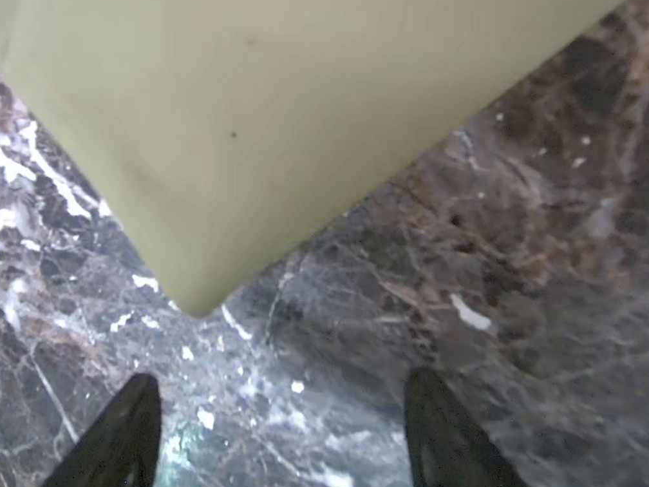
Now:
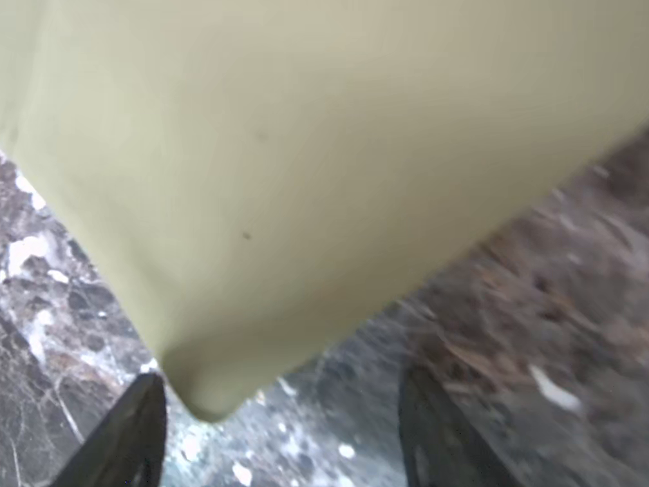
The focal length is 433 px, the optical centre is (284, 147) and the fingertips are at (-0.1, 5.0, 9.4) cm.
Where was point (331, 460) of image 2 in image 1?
[284, 396]
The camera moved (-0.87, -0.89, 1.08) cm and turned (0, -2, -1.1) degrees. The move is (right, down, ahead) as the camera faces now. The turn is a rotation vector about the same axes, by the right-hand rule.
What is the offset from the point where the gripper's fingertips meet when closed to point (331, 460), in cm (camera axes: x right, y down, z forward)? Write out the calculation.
Match in image 1: (284, 396)
Lens distortion: small
Corrected for the turn = (284, 396) rotated by (0, 2, 1.1) degrees = (294, 396)
Disparity in y = 396 - 460 = -64 px
Pixels from centre = 396 - 147 = 249 px
Depth = (focal length * move down - pixels from centre * move ahead) / disparity = (433 * (-0.89) - 249 * 1.08) / (-64) = (-385.37 - 268.92) / (-64) = -654.29 / (-64) = 10.2 cm
Right of the camera: about 1.1 cm
Down from the camera: about 6.9 cm
From the fingertips = (right, down, depth) - fingertips = (1.1, 6.9, 10.2) - (-0.1, 5.0, 9.4) = (1.2, 1.9, 0.8) cm
Would the fingertips close on that exact spot? no
